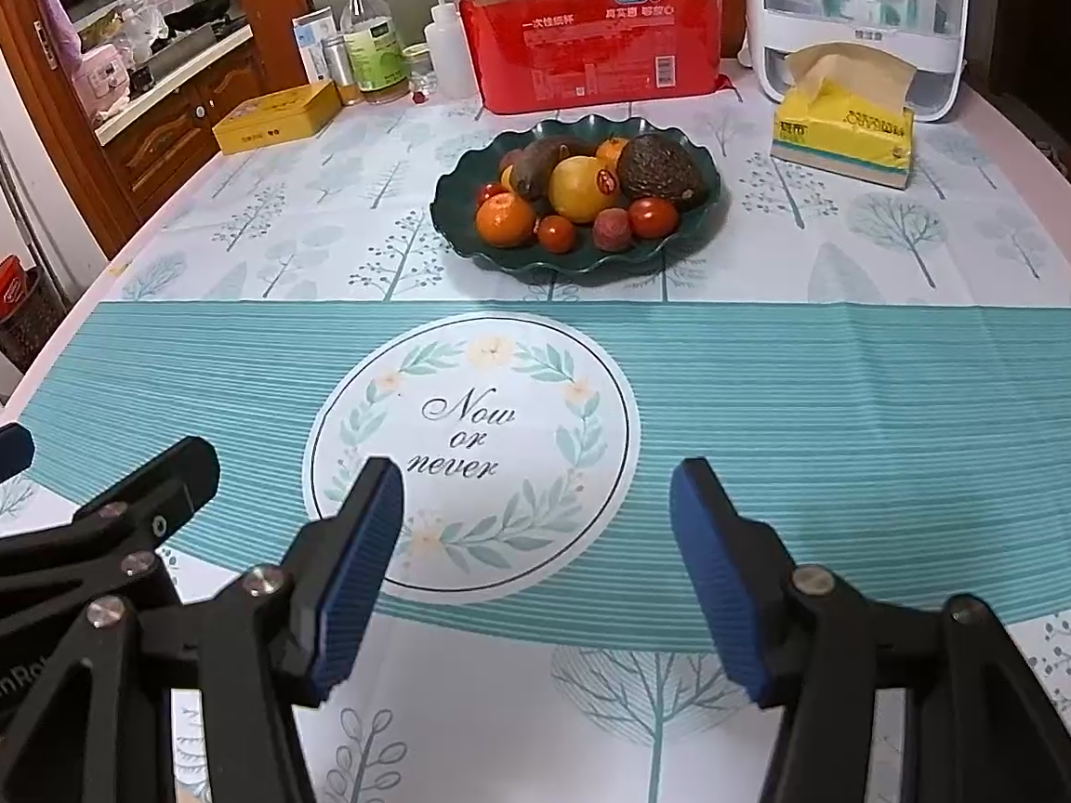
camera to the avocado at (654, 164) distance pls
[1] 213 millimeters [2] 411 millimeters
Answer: [2]
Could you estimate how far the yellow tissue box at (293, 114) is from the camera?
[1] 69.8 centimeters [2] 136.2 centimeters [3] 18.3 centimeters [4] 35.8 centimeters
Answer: [1]
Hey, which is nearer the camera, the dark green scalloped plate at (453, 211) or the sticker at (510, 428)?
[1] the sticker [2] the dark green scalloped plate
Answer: [1]
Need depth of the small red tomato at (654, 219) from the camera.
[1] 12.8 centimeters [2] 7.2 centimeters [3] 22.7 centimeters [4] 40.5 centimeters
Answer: [4]
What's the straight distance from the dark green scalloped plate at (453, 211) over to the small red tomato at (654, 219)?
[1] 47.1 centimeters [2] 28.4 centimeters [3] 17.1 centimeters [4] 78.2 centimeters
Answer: [3]
